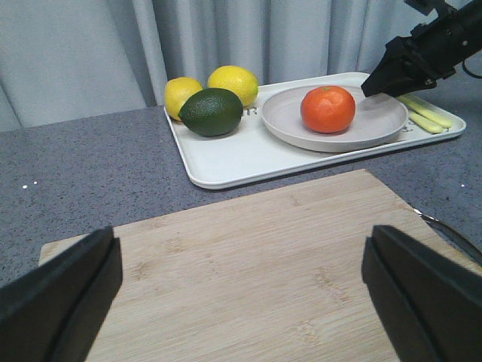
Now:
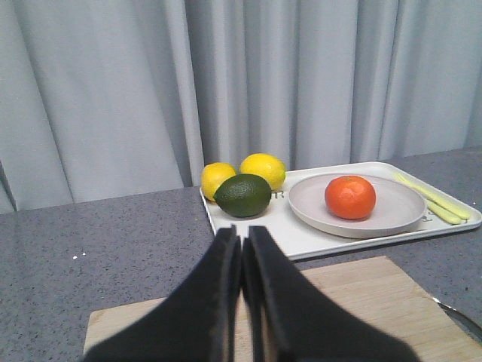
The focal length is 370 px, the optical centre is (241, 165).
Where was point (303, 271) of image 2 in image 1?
[277, 189]
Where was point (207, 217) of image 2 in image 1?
[173, 138]
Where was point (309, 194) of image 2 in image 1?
[284, 110]
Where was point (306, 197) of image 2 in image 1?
[280, 113]
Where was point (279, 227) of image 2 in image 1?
[252, 145]
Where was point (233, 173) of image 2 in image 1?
[200, 88]
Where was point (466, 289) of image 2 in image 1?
[447, 198]
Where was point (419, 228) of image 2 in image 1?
[399, 139]
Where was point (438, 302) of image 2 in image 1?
[420, 213]
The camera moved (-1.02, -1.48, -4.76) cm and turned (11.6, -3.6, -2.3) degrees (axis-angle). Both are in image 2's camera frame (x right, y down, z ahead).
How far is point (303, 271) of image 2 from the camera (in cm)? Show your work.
Match in image 1: (277, 189)
Lens distortion: small
Without the rotation = (277, 189) rotated by (-11.6, 3.6, 2.3) degrees = (300, 269)
Disparity in x = 300 - 303 = -3 px, too small to triangulate
Depth by eye ≈ 40.9 cm
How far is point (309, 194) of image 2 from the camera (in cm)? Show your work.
Match in image 1: (284, 110)
Lens distortion: small
Without the rotation = (284, 110) rotated by (-11.6, 3.6, 2.3) degrees = (308, 187)
Disparity in y = 187 - 194 = -7 px, too small to triangulate
Depth by eye ≈ 61.8 cm
